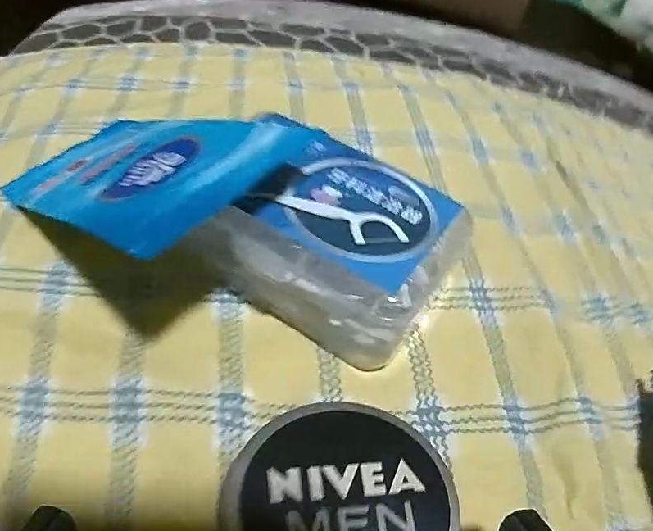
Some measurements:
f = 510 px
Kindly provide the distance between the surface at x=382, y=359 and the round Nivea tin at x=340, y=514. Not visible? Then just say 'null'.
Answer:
I get 2.0 inches.
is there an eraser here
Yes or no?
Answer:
No.
